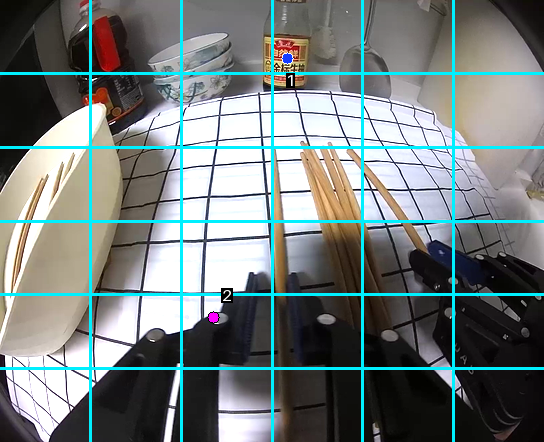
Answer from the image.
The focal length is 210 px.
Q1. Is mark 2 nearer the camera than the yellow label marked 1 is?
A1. yes

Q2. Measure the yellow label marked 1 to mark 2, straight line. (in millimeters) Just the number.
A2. 288

